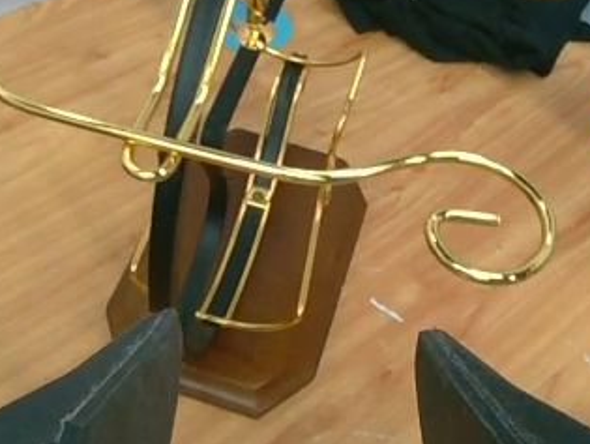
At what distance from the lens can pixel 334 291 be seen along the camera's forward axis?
490mm

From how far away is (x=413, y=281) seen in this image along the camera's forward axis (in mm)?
513

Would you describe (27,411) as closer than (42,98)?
Yes

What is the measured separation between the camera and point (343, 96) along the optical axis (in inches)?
24.30

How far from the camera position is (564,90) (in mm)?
656

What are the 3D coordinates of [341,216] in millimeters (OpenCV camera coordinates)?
(33, -4, 526)

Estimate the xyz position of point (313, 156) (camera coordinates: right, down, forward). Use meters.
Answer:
(0.014, -0.050, 0.561)

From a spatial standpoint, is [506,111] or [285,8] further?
[285,8]

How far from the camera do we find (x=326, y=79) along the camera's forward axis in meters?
0.627

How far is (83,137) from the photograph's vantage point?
21.92 inches

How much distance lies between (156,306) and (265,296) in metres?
0.184

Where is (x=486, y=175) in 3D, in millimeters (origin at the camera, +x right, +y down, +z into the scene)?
(152, -37, 584)

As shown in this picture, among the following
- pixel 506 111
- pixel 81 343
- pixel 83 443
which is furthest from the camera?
pixel 506 111

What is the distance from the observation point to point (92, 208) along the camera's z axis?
0.518 meters

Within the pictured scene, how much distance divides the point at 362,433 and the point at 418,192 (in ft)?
0.663

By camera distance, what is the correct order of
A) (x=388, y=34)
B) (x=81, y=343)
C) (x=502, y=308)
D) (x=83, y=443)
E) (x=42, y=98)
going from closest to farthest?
(x=83, y=443), (x=81, y=343), (x=502, y=308), (x=42, y=98), (x=388, y=34)

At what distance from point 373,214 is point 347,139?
0.076m

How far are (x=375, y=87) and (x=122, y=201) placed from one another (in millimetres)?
239

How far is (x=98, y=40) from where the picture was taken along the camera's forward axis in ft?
2.043

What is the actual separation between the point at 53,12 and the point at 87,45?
5.3cm

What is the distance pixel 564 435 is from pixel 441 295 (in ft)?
1.402

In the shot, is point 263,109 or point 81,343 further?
point 263,109

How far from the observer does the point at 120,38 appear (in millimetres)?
628
